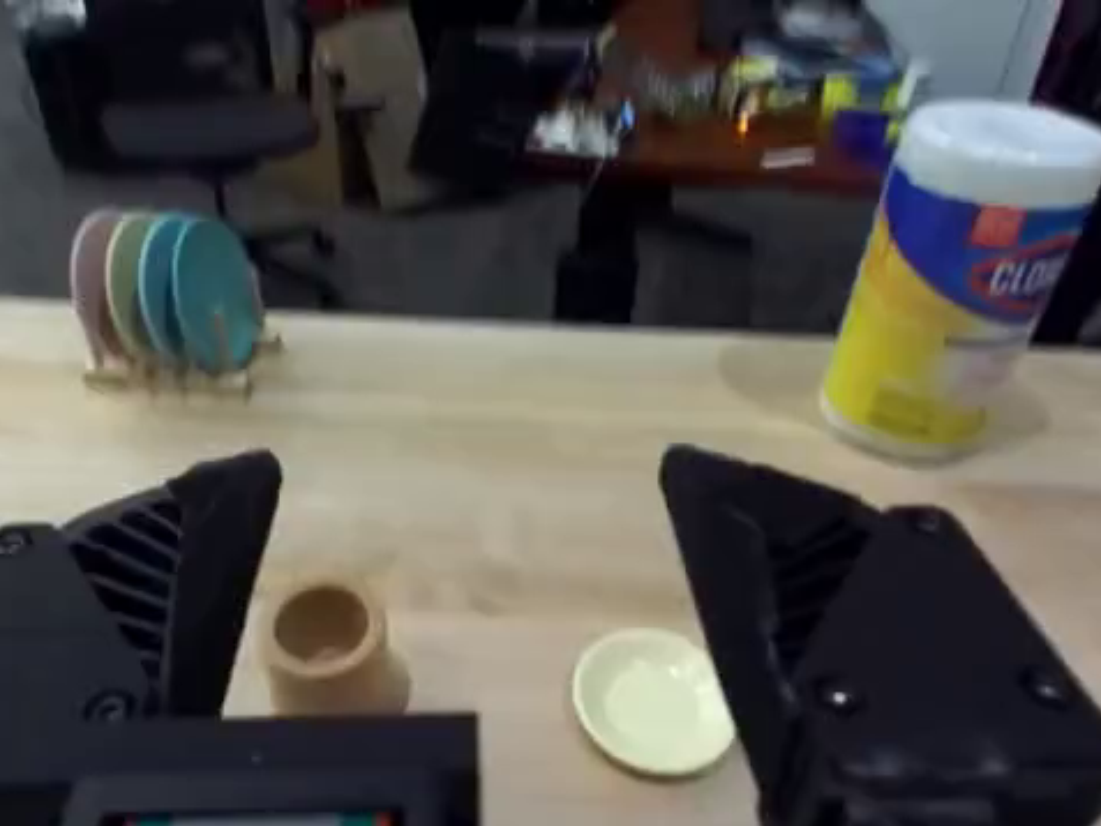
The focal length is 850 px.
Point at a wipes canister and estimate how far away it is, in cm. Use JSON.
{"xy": [961, 278], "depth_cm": 49.4}
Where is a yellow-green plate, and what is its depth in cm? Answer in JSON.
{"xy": [656, 697], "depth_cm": 41.7}
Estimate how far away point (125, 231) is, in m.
0.585
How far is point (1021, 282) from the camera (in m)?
0.489
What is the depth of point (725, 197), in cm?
321.7
